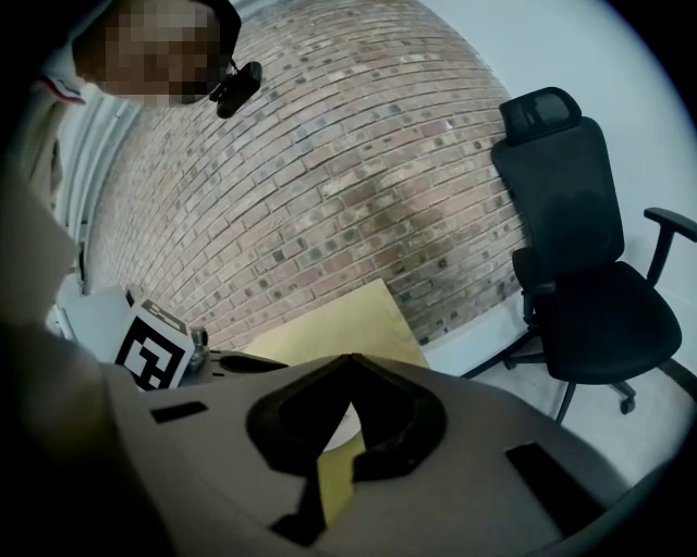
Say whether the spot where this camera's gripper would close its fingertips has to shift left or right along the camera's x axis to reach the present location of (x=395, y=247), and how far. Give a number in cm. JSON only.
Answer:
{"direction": "right", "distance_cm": 16.5}

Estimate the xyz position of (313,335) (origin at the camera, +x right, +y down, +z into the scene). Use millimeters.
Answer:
(-101, 168, 419)

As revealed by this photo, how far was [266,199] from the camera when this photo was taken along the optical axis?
0.522m

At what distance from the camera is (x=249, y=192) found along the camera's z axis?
0.512m

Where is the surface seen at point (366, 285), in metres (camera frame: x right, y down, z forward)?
(0.056, 0.044, 0.582)

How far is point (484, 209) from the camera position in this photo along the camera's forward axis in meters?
0.511

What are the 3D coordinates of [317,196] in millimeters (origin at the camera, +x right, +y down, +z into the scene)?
(-113, -262, 521)

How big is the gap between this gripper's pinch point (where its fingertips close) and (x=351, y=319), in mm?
305

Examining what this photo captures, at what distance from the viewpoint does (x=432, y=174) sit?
491 mm

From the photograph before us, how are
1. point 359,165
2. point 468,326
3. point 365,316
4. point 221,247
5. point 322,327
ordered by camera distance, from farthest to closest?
point 468,326 > point 221,247 > point 359,165 > point 322,327 > point 365,316

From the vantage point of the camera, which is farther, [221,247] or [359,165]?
[221,247]

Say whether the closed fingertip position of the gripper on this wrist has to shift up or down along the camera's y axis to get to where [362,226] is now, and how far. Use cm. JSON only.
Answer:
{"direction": "up", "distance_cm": 21.2}

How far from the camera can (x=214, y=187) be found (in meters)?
0.501

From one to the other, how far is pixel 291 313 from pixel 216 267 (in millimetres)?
391

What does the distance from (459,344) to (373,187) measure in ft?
2.478

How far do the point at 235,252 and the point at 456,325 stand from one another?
38.99 inches

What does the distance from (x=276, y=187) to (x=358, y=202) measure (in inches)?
11.74

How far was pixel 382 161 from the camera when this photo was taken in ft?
1.596

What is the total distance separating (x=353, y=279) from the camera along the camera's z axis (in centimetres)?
59.5

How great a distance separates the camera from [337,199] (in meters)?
0.524

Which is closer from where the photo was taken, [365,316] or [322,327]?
[365,316]

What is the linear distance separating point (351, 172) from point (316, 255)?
310 millimetres

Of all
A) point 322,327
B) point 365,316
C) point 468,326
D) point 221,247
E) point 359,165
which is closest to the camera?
point 365,316

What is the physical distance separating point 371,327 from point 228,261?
0.627m

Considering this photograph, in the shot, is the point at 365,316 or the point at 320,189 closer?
the point at 365,316

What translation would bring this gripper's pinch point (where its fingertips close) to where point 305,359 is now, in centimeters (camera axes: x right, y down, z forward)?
(-9.3, 13.7, 22.2)

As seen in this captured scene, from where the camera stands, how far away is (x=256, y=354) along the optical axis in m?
0.481
